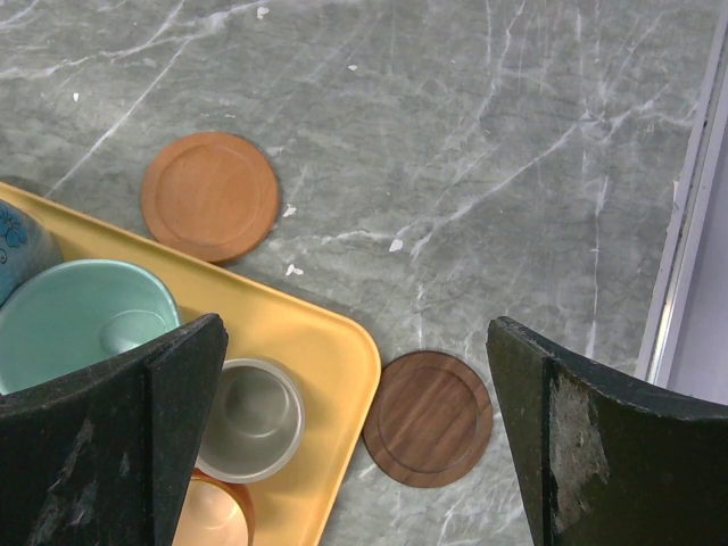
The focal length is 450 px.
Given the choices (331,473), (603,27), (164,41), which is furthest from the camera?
(603,27)

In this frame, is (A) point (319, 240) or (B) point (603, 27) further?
(B) point (603, 27)

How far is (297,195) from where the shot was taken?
31.1cm

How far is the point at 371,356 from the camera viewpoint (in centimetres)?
29.5

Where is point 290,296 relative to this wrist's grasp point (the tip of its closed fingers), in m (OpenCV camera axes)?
(-0.050, 0.000, 0.141)

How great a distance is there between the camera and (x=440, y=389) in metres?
0.304

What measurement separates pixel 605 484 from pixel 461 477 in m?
0.253

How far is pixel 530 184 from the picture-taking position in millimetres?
329

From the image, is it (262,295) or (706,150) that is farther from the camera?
(706,150)

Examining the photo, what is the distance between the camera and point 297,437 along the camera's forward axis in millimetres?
244

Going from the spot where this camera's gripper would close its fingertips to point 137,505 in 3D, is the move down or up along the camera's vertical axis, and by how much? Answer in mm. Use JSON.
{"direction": "down", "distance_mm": 34}

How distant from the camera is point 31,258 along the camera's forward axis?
0.785 feet

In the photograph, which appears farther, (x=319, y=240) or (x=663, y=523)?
(x=319, y=240)

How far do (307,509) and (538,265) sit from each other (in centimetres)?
23.0

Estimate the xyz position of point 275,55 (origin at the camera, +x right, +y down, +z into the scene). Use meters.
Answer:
(-0.069, -0.154, 0.319)

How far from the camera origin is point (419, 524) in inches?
11.73

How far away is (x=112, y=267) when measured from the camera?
0.236m

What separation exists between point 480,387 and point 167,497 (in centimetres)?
23.4

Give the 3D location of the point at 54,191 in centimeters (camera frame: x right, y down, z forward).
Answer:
(-21.2, -5.2, 29.5)

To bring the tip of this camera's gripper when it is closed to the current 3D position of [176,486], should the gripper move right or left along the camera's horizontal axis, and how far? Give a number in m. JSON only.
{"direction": "left", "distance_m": 0.047}

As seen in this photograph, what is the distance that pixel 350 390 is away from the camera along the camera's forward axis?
298mm

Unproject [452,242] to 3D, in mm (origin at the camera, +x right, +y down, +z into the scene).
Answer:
(57, -19, 319)

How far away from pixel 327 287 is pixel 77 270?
14.5 centimetres

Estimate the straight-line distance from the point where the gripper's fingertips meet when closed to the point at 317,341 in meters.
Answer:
0.156

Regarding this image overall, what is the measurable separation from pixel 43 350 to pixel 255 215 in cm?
14.3

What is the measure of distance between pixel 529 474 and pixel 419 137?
259 mm

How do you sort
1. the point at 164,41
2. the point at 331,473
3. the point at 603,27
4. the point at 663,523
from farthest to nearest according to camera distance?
the point at 603,27 → the point at 164,41 → the point at 331,473 → the point at 663,523
